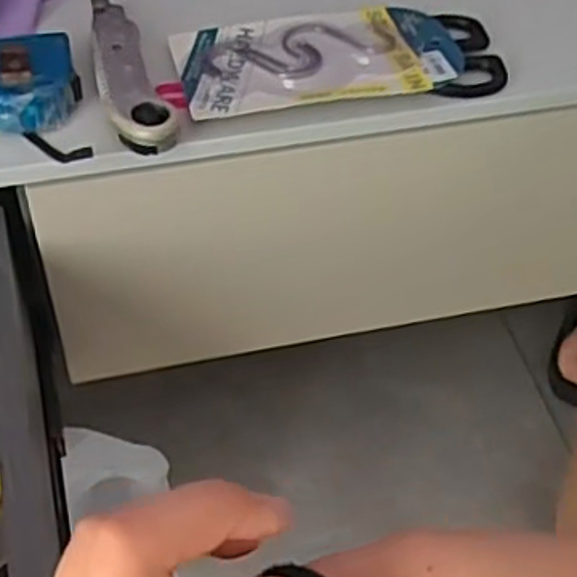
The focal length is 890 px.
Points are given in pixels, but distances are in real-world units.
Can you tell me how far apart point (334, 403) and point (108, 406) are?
250mm

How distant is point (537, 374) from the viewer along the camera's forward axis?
101.9 centimetres

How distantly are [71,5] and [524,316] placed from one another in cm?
63.6

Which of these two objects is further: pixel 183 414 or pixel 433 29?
pixel 183 414

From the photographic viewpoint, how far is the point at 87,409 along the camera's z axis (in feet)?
3.02

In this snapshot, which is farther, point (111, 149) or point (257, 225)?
point (257, 225)

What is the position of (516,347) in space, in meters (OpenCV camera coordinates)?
(0.261, 0.068, 1.039)

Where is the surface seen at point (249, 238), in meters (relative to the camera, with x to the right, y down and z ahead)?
(-0.038, -0.047, 0.858)

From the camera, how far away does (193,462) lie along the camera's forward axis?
94.9cm

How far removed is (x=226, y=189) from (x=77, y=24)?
26.2 cm

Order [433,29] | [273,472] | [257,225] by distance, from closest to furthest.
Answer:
[433,29]
[257,225]
[273,472]

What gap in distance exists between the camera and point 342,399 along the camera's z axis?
100.0cm

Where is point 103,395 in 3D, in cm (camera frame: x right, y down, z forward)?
(-19.6, 11.3, 93.3)

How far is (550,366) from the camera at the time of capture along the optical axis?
100.2 cm

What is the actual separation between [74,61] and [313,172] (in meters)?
0.32

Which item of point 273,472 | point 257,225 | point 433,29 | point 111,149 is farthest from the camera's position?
point 273,472

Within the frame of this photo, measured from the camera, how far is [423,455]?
0.99 meters

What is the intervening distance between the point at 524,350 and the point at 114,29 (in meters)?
0.64

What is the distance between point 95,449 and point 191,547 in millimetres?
571

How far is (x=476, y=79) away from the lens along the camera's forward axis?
0.59m

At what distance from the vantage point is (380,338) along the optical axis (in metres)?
1.03

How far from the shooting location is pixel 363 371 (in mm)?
1014
